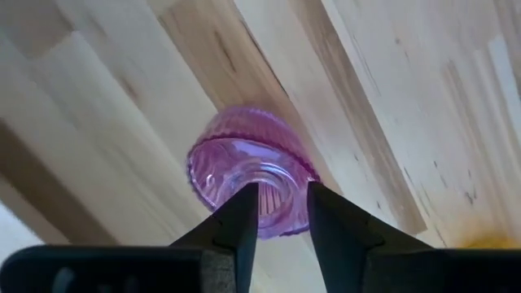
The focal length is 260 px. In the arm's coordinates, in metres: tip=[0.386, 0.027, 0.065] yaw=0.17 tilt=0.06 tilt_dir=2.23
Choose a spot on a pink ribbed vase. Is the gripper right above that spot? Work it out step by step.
Pink ribbed vase: at (243, 163)
Spot straight below the gripper: (285, 182)
Gap right in the image: about -0.019 m
Gap up in the image: about 0.007 m
Image right, in the arm's axes = (cos(yaw), sin(yaw)) = (cos(0.17), sin(0.17)) = (0.986, 0.169)
Image up, in the arm's axes = (-sin(yaw), cos(yaw)) = (-0.169, 0.986)
Move = gap right * image right + gap up * image up = -0.019 * (0.986, 0.169) + 0.007 * (-0.169, 0.986) = (-0.020, 0.004) m
Goal = tip + move = (0.386, 0.027) + (-0.020, 0.004) = (0.366, 0.031) m
Length of the move = sqrt((-0.020)^2 + 0.004^2) = 0.02040 m
Lined up (within 0.02 m)? 0.02040 >= 0.02, so no
